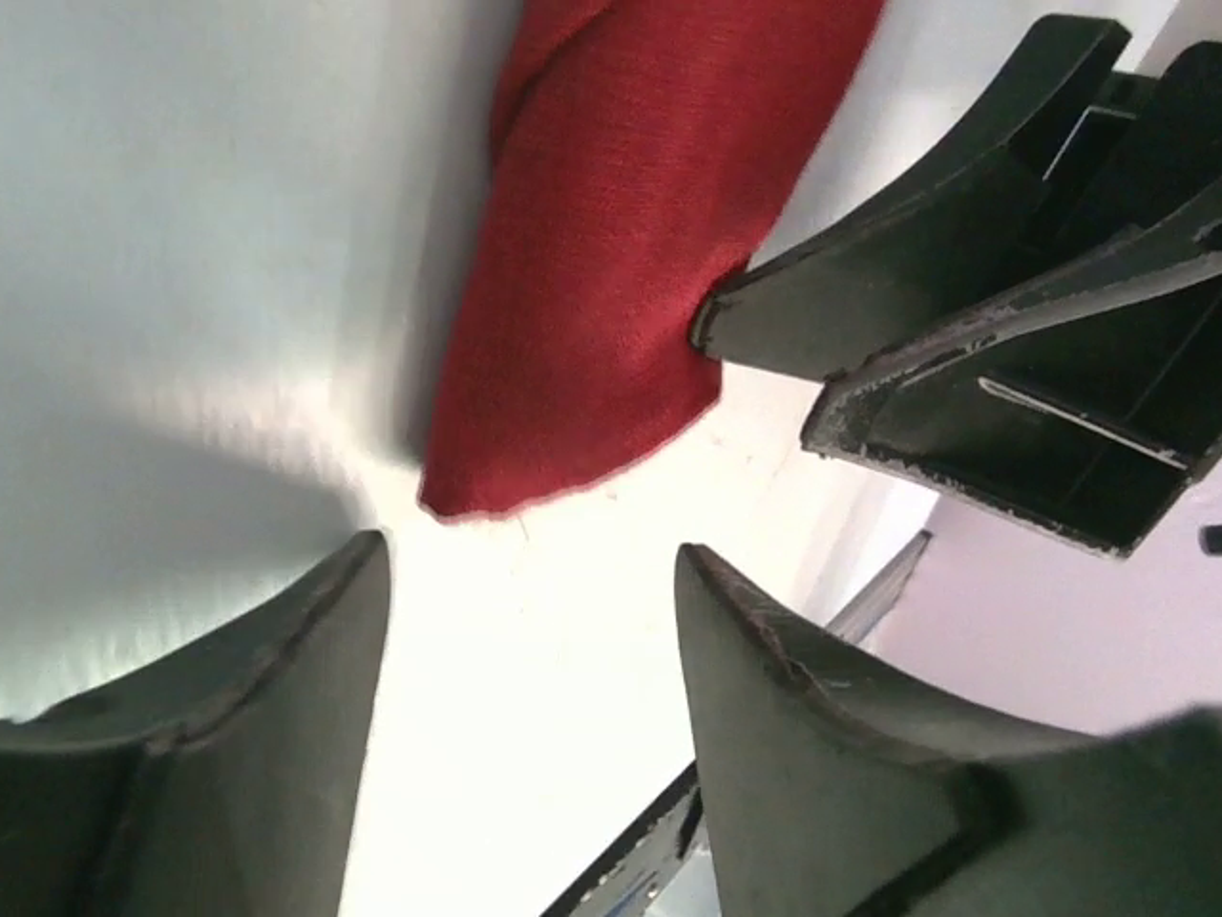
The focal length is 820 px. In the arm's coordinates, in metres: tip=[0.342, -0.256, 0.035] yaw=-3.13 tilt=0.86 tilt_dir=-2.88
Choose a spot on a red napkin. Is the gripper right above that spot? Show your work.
Red napkin: at (665, 96)
Spot straight below the gripper: (490, 532)
Error right in the picture ≈ 0.038 m
Error up in the picture ≈ 0.072 m
Picture right, in the arm's axes = (cos(yaw), sin(yaw)) = (cos(-3.13), sin(-3.13)) = (-1.000, -0.012)
Picture up, in the arm's axes = (-sin(yaw), cos(yaw)) = (0.012, -1.000)
Move = error right × picture right + error up × picture up = 0.038 × (-1.000, -0.012) + 0.072 × (0.012, -1.000) = (-0.037, -0.072) m
Goal = tip + move = (0.342, -0.256) + (-0.037, -0.072) = (0.305, -0.328) m
Length of the move = √((-0.037)² + (-0.072)²) = 0.081 m
Lined up (within 0.02 m)? 0.081 ≥ 0.02, so no
